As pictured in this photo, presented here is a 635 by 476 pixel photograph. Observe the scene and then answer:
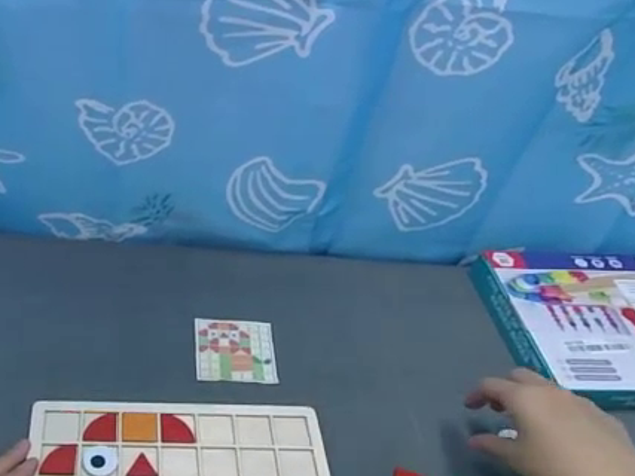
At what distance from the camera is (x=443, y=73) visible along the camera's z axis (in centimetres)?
58.7

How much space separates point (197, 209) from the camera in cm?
67.1

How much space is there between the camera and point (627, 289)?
73.4 cm

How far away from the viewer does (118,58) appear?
53.4 cm

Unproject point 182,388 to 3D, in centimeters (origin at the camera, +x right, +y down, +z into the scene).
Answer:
(-11.0, 13.6, 57.3)

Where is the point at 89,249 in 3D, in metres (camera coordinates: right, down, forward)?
(-0.226, 0.014, 0.677)

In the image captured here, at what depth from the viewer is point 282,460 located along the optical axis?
542 mm

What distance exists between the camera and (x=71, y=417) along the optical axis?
522 millimetres

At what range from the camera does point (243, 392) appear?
1.923 feet

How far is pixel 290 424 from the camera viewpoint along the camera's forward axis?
0.570 metres

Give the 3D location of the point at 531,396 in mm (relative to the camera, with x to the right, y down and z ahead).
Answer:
(136, 115, 518)

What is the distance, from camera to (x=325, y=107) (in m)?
0.602
